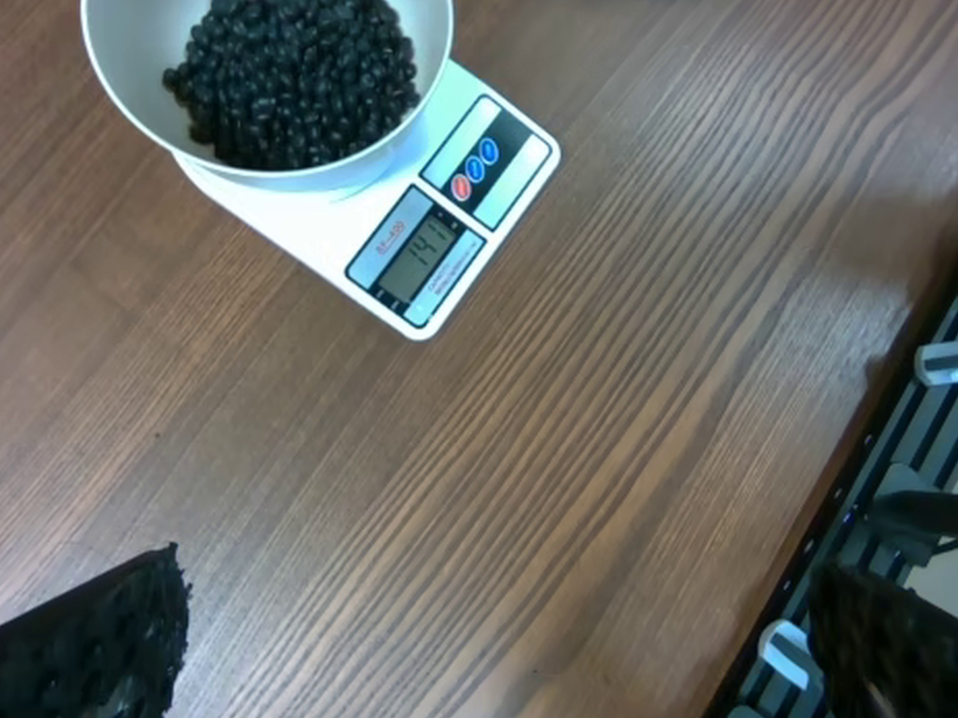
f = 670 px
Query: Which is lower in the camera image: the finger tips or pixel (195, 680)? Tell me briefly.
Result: Pixel (195, 680) is lower in the camera image.
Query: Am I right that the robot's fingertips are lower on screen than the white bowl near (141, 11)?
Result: Yes.
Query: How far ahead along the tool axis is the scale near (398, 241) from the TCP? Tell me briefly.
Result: That'd be 0.304m.
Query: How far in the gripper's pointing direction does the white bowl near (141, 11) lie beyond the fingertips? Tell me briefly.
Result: About 0.299m along the axis.
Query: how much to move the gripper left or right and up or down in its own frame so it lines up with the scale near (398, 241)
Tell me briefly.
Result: Move the gripper 0.066m left and 0.040m down.
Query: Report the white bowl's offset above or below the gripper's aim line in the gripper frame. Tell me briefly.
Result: Offset is 0.079m up.
